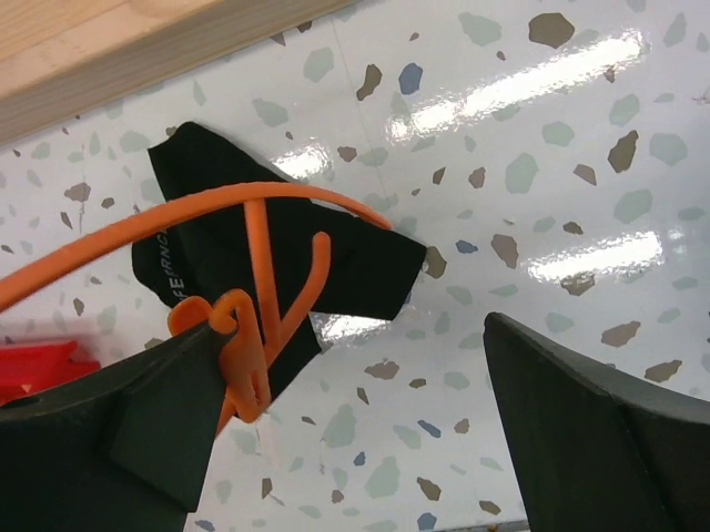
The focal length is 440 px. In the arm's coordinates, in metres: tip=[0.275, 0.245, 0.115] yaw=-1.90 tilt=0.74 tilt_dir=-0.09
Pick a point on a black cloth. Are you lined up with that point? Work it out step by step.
Black cloth: pixel (198, 257)
Spot straight below the gripper: (399, 276)
Error right in the picture ≈ -0.123 m
Error up in the picture ≈ 0.008 m
Picture right, in the arm's axes = (cos(yaw), sin(yaw)) = (cos(-1.90), sin(-1.90)) = (-0.323, -0.946)
Picture up, in the arm's axes = (-sin(yaw), cos(yaw)) = (0.946, -0.323)
Move = error right * picture right + error up * picture up = -0.123 * (-0.323, -0.946) + 0.008 * (0.946, -0.323) = (0.047, 0.114) m
New position = tip + move = (0.275, 0.245) + (0.047, 0.114) = (0.322, 0.359) m
Distance to move = sqrt(0.047^2 + 0.114^2) = 0.123 m
Lined up (within 0.02 m)? 0.123 >= 0.02, so no
